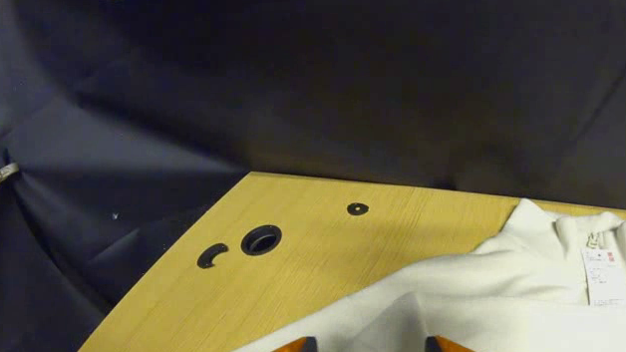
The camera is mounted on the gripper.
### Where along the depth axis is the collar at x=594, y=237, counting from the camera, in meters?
0.218

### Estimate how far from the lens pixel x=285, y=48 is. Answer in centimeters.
25.6

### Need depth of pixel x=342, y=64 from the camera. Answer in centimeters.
25.2

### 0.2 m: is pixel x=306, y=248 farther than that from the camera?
Yes.

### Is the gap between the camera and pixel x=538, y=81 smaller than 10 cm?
No.

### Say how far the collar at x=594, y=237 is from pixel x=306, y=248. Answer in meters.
0.311

